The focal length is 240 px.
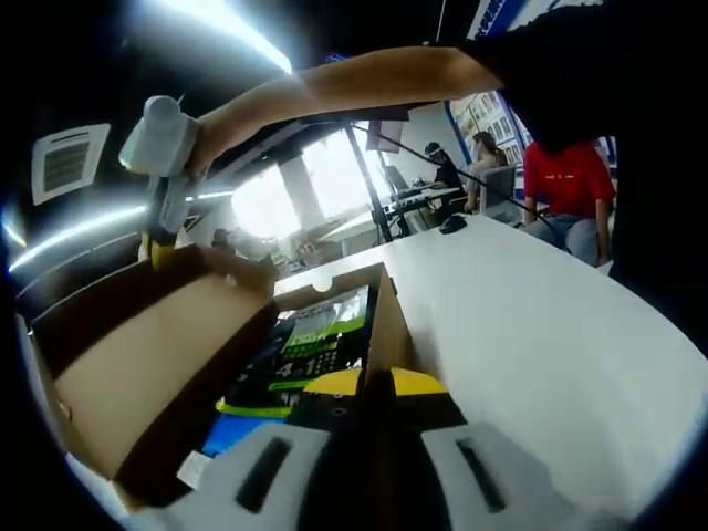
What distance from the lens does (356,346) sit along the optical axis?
173 mm

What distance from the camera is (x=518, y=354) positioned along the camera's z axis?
176 millimetres

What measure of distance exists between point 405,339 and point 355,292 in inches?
2.98

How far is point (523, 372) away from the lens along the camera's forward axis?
155mm

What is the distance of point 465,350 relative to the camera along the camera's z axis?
218 millimetres

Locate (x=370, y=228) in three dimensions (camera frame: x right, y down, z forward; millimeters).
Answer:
(23, -347, 2060)

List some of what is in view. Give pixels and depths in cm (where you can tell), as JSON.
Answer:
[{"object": "box", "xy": [381, 322]}, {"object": "smooth white table", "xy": [531, 331], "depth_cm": 19.3}, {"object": "dark computer mouse", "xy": [451, 221], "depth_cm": 69.4}]

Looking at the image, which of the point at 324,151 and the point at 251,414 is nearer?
the point at 251,414

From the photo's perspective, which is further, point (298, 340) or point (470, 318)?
point (470, 318)

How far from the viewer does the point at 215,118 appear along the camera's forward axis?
0.172m

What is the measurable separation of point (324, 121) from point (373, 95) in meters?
0.667

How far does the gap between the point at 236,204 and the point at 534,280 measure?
17.666 feet

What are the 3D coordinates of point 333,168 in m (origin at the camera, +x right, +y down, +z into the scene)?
(-0.630, -1.840, 4.072)

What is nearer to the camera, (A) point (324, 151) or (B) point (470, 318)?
(B) point (470, 318)

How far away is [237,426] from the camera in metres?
0.125

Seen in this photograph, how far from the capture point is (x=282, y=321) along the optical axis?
26.4cm

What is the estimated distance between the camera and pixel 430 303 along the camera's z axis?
335mm

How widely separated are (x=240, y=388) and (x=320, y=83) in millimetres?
317
